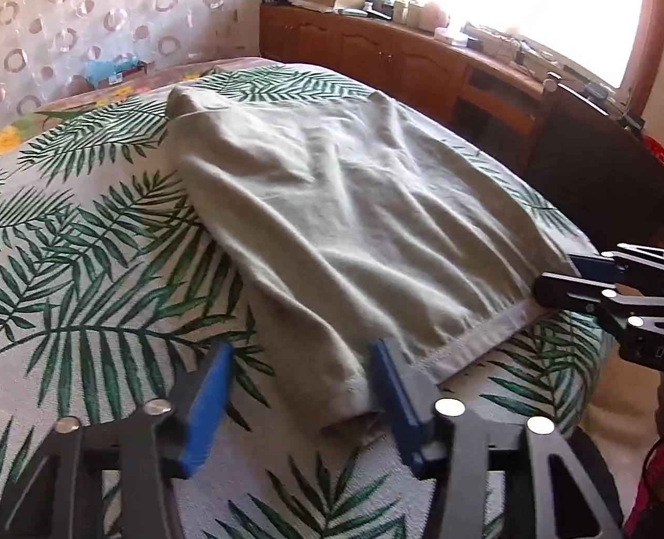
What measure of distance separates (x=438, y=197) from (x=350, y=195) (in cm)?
5.9

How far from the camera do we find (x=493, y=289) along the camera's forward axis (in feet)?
0.503

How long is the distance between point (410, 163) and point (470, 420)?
7.34 inches

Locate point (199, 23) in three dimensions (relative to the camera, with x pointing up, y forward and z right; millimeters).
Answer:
(1476, 1379, -749)

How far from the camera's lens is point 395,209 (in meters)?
0.174

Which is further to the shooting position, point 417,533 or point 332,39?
point 332,39

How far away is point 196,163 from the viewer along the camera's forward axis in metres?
0.164

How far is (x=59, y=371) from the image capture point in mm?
99

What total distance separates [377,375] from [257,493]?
2.36 inches

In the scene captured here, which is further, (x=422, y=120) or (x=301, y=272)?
(x=422, y=120)

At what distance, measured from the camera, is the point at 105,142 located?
0.212m

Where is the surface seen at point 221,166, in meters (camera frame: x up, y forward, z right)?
(0.058, 0.166, -0.061)

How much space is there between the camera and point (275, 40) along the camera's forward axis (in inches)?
64.50

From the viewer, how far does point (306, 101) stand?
0.277m

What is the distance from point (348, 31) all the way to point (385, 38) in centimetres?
23.6

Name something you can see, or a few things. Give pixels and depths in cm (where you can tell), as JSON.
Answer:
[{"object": "leaf-print bed cover", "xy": [76, 292], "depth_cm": 12.5}, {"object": "dark chair", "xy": [598, 167]}]

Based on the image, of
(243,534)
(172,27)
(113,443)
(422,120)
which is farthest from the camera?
(172,27)

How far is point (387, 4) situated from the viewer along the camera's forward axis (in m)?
1.291
